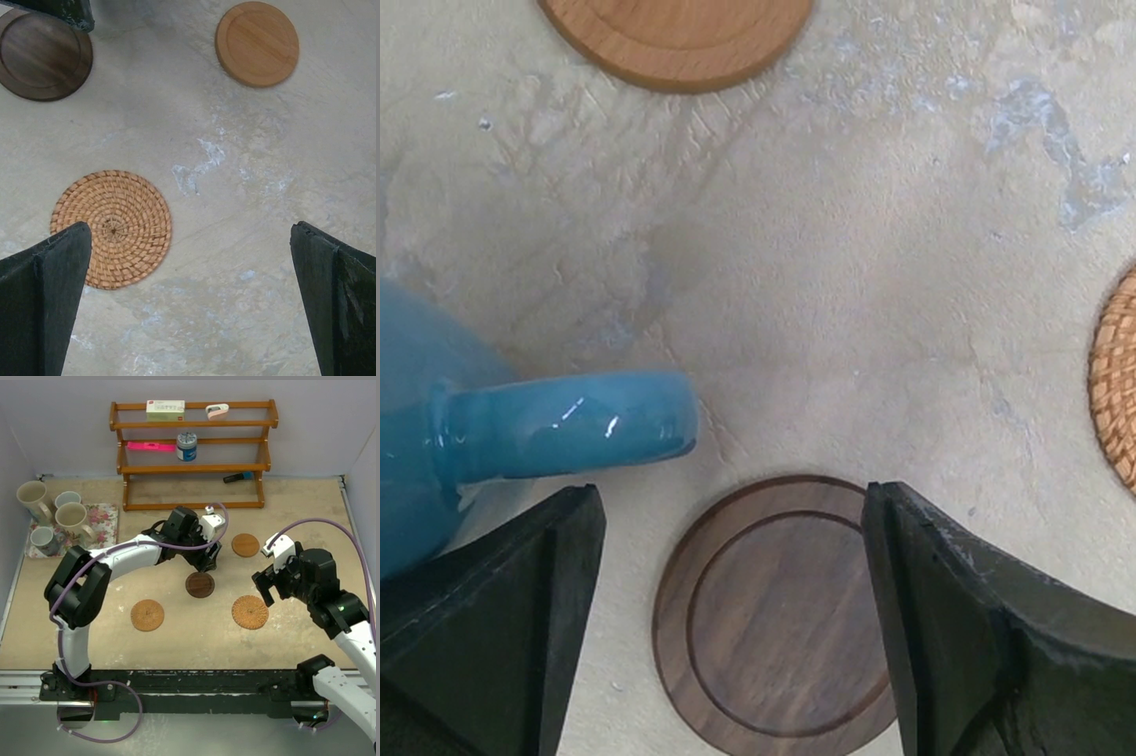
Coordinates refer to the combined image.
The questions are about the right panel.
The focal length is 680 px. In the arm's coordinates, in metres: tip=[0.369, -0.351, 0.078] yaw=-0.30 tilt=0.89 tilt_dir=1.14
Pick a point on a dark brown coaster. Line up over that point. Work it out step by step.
Dark brown coaster: pixel (769, 614)
Where the gripper would land: (712, 474)
Gap right in the picture ~ 0.018 m
Gap up in the picture ~ -0.042 m
Picture right, in the arm's axes = (cos(yaw), sin(yaw)) = (cos(-0.30), sin(-0.30)) = (0.955, -0.296)
Picture up, in the arm's axes = (-sin(yaw), cos(yaw)) = (0.296, 0.955)
Move = gap right * picture right + gap up * picture up = 0.018 * (0.955, -0.296) + (-0.042) * (0.296, 0.955) = (0.005, -0.045) m
Target = tip + move = (0.369, -0.351) + (0.005, -0.045) = (0.374, -0.396) m
Length of the move = sqrt(0.005**2 + (-0.045)**2) = 0.045 m
Lined up to begin with (within 0.02 m)? 0.045 >= 0.02, so no
